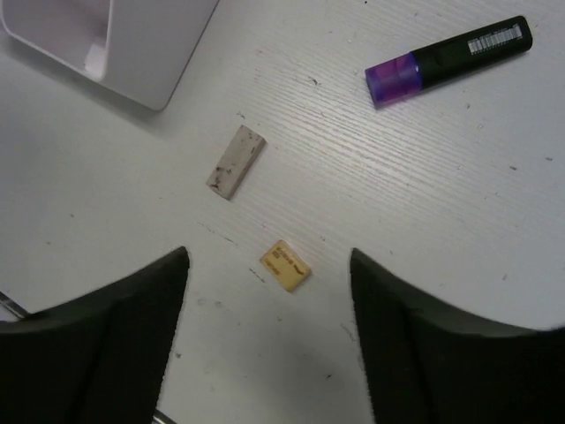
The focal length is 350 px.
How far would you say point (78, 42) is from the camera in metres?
0.29

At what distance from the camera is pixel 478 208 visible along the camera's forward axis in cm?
23.5

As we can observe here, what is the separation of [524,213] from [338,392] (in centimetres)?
18.2

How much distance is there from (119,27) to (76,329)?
0.666 feet

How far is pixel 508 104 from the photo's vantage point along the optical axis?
0.23m

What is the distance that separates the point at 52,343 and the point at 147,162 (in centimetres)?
25.0

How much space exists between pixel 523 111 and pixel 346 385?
0.23 metres

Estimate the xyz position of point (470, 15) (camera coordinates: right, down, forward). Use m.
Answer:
(0.130, -0.140, 0.237)

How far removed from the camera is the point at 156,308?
0.369 feet

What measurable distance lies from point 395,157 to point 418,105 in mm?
40

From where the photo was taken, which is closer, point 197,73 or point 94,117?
point 197,73

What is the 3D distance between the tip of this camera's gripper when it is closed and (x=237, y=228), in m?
0.13

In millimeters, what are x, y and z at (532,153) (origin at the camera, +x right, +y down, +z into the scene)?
(167, -43, 228)

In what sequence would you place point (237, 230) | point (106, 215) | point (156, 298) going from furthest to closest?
point (106, 215), point (237, 230), point (156, 298)

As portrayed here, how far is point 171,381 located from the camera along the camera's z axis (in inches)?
11.25

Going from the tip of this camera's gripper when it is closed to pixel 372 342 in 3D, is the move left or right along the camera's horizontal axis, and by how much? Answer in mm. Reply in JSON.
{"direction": "right", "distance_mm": 36}

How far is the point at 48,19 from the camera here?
25.7 cm

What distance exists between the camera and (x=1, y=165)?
1.067 ft

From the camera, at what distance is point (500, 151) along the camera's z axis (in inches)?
9.15

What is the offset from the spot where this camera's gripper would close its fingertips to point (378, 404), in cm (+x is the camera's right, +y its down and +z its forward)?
(3.6, 4.1, -4.4)

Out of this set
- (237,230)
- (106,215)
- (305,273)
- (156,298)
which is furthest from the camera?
(106,215)

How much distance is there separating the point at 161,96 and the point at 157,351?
221 millimetres

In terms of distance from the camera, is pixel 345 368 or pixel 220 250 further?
pixel 220 250

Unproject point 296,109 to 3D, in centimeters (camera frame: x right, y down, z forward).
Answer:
(1.0, -8.2, 26.4)

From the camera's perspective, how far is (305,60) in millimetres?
262

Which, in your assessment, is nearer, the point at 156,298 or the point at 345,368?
the point at 156,298

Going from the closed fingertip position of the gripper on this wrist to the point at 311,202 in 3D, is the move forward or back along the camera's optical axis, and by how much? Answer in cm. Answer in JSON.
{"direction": "forward", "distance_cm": 11.1}
